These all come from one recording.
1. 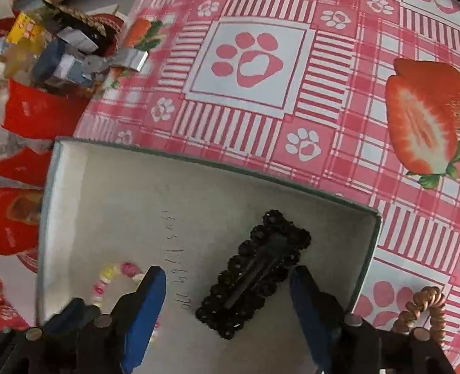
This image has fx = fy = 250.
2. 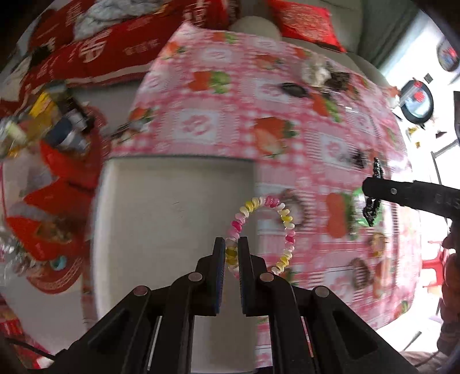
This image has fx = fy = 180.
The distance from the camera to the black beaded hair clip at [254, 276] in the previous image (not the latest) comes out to 12.6 cm.
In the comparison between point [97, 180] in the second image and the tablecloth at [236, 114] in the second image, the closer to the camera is the tablecloth at [236, 114] in the second image.
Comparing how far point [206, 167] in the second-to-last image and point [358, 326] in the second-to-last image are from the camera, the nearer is point [358, 326] in the second-to-last image.
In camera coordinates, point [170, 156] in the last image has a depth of 21.7 cm.
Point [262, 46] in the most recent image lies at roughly 37.1 cm from the camera.
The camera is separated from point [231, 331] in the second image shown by 18.8 cm.
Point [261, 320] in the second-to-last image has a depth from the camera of 12.8 cm.
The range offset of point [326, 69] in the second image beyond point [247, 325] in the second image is 11.9 cm.
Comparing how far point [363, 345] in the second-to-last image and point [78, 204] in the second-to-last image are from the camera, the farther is point [78, 204] in the second-to-last image.
